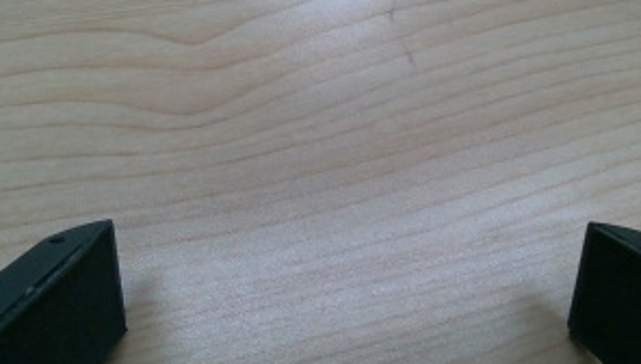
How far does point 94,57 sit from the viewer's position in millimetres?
128

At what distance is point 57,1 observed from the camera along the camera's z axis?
0.455 ft

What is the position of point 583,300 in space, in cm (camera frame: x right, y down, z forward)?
(4.8, 2.2, 8.7)

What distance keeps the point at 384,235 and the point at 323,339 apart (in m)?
0.03

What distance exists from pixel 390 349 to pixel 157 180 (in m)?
0.06

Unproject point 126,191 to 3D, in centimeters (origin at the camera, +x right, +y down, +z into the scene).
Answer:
(-4.5, 0.2, 10.7)

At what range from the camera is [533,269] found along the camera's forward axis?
0.10m

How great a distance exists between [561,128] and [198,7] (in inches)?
4.13

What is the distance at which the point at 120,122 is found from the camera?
0.12 m

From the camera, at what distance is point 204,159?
11.2 cm

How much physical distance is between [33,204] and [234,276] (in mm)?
50

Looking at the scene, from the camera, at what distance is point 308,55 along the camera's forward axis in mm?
130

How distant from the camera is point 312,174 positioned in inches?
4.37

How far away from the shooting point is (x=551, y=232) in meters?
0.10

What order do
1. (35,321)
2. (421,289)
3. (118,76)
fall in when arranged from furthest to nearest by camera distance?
(118,76) > (421,289) > (35,321)

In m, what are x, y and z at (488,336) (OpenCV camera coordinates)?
(0.033, 0.031, 0.093)

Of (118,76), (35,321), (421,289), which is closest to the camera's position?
(35,321)

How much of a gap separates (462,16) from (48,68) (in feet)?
0.38

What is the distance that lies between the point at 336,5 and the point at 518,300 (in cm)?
9.5

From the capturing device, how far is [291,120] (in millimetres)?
119

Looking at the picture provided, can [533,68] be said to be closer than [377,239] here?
No

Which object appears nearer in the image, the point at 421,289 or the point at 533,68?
the point at 421,289

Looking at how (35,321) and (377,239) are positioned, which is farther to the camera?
(377,239)
